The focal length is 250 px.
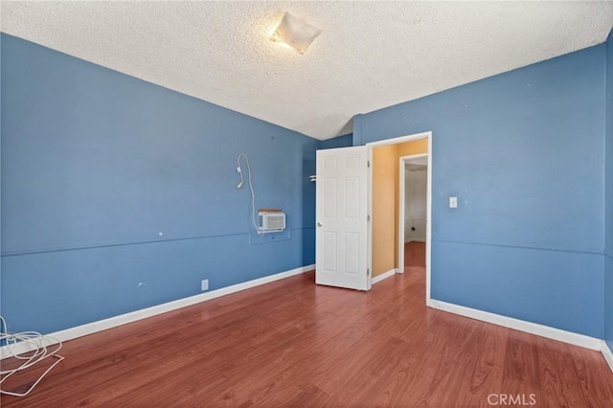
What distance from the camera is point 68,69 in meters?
2.28

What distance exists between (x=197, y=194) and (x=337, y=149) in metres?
2.09

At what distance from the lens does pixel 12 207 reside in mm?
2016

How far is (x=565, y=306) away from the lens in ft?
7.34

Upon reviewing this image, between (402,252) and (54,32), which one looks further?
(402,252)

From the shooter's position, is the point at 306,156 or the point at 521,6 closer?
the point at 521,6

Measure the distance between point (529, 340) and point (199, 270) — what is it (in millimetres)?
3477

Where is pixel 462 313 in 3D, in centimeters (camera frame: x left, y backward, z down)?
(-171, -279, 121)

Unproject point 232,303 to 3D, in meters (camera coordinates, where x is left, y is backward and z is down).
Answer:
(0.92, -3.15, 1.23)

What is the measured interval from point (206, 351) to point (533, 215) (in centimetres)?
320

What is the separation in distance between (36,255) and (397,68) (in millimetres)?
3629

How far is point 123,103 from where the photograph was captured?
2.59 m

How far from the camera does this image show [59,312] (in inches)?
87.2

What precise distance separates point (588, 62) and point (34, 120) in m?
4.74

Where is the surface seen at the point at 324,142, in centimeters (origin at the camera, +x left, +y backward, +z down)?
(-36, -513, -125)

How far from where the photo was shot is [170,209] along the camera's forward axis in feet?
9.61

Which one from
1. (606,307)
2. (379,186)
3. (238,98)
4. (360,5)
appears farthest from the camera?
(379,186)

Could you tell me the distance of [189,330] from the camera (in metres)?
2.46

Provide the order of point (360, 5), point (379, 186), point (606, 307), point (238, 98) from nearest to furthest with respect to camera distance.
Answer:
point (360, 5) < point (606, 307) < point (238, 98) < point (379, 186)

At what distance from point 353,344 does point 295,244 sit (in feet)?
8.03

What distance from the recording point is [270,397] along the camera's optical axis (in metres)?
1.59

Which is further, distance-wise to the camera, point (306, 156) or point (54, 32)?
point (306, 156)

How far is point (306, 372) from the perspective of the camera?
1836 millimetres
